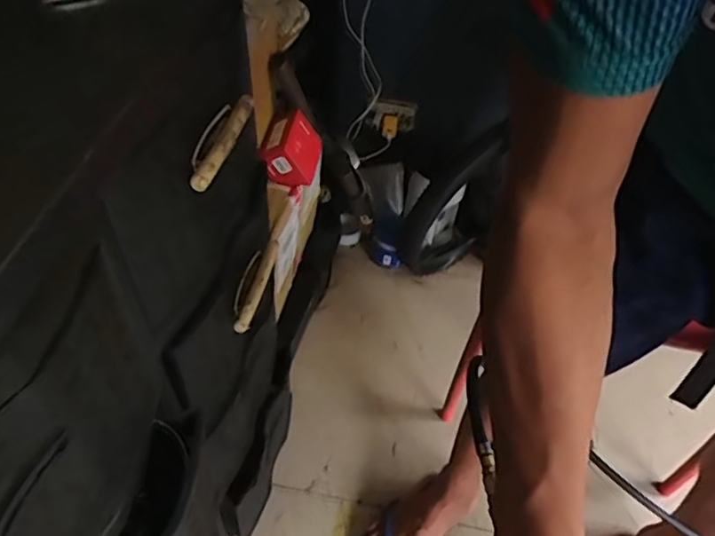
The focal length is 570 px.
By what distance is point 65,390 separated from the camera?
0.329 meters

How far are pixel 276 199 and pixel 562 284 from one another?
66.2 cm

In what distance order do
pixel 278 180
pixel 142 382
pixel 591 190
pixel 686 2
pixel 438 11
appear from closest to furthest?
pixel 686 2
pixel 591 190
pixel 142 382
pixel 278 180
pixel 438 11

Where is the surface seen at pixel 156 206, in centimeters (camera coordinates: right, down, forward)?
(-16.7, -5.1, 46.3)

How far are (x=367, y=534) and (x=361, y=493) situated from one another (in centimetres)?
7.4

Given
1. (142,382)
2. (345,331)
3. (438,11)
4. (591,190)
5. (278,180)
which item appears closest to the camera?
(591,190)

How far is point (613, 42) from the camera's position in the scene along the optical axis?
0.882 ft

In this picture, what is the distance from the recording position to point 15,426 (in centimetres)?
29.0

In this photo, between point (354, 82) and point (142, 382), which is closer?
point (142, 382)

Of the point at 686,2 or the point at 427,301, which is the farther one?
the point at 427,301

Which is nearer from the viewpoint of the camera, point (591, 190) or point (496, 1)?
point (591, 190)

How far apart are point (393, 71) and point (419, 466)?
79.4 centimetres

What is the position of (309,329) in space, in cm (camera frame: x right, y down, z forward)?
(-10.9, 13.9, 128.3)

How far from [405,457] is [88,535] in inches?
31.56

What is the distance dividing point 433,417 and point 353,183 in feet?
1.682

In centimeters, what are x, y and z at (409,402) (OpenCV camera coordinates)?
(10.9, 28.3, 120.8)

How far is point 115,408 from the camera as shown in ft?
1.334

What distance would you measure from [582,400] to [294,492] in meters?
0.805

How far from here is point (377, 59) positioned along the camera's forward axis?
1.117 m

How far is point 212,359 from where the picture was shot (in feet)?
2.031

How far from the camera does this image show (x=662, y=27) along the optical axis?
0.262m

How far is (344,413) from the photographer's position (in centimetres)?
116.9

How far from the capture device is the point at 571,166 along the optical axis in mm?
321
